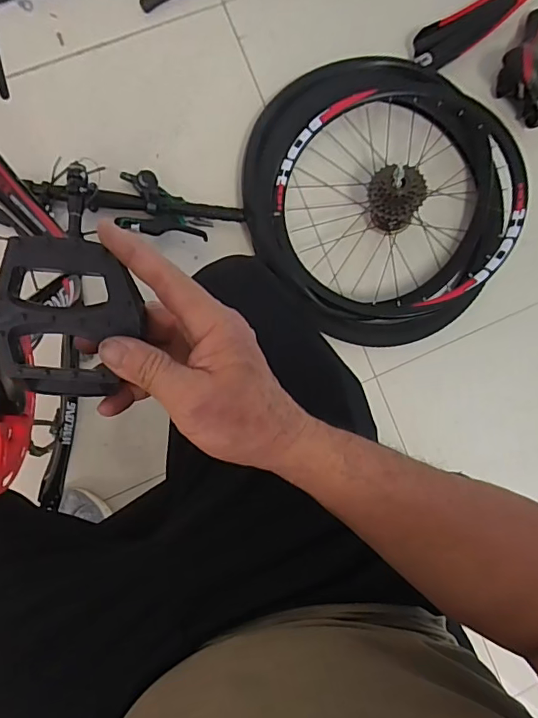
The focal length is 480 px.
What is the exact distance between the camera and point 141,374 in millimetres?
280

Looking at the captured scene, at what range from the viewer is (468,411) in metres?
1.080

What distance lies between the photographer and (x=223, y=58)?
1.030m

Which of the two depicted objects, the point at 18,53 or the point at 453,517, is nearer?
the point at 453,517

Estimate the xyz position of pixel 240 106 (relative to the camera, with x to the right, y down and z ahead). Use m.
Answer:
(-0.059, -0.473, 1.022)

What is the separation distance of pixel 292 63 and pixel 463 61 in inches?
13.95

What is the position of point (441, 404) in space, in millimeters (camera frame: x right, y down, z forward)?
(372, 110, 1073)

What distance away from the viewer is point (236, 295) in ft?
1.708

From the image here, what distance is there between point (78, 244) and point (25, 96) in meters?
0.847

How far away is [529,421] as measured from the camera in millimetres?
1081

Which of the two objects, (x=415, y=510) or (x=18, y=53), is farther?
(x=18, y=53)

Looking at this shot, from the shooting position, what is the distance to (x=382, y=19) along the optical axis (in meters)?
1.092

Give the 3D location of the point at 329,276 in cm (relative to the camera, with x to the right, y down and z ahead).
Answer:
(11.6, -15.1, 100.6)

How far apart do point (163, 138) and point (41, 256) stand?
2.623 feet

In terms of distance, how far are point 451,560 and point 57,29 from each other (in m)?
1.118

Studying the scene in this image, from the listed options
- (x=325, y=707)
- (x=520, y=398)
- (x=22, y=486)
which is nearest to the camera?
(x=325, y=707)

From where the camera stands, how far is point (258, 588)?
1.269 feet

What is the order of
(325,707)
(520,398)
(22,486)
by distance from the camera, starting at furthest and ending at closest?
(520,398)
(22,486)
(325,707)

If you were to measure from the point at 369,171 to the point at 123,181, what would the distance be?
480mm

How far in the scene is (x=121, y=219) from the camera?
37.74 inches

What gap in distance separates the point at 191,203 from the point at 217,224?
0.207ft

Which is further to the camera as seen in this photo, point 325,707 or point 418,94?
point 418,94

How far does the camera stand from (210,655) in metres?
0.323
